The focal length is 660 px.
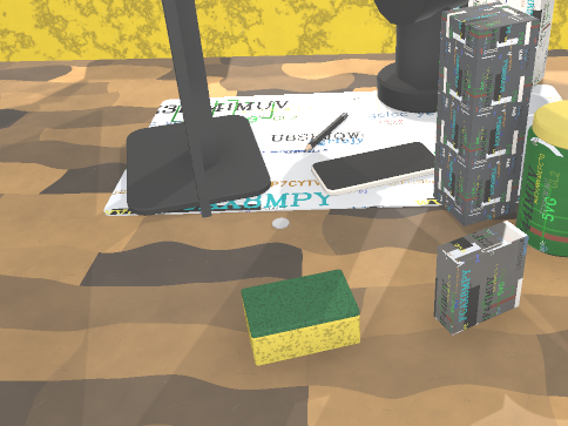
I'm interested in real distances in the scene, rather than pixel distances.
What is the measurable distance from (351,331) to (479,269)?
119 mm

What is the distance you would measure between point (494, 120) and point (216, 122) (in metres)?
0.429

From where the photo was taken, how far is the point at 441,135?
2.263 ft

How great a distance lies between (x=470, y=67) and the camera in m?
0.604

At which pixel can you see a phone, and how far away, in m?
(373, 168), 0.795 m

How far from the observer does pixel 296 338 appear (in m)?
0.548

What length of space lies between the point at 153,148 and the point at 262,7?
0.526 meters

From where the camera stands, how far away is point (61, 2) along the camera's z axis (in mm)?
1330

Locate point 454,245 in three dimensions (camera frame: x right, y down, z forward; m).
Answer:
(0.143, 0.027, 0.540)

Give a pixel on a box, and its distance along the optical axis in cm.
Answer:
(482, 108), 62.0 cm

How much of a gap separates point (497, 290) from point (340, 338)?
0.142m

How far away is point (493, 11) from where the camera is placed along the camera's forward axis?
0.617 m

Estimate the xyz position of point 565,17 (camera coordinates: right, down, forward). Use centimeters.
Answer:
(53.6, -37.4, 121.3)

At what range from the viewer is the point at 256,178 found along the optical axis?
79.3cm

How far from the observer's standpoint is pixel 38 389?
560mm

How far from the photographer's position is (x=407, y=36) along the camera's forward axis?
2.962 feet
